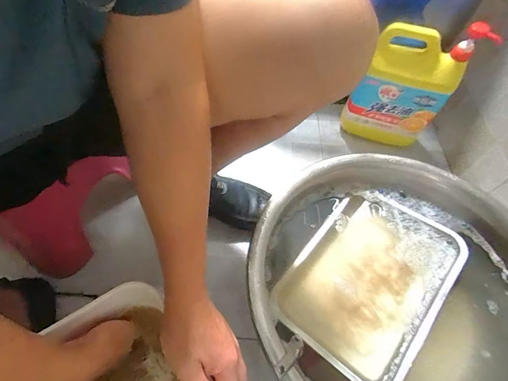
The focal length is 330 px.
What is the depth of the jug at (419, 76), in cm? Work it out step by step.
Edge pixels: (477, 21), (373, 142)
Actual size ≈ 34.1 cm
Size in the image = √((477 − 373)² + (142 − 21)²) = 160 px
Distance = focal length × actual size / size in the image = 330 × 34.1 / 160 = 70.3 cm
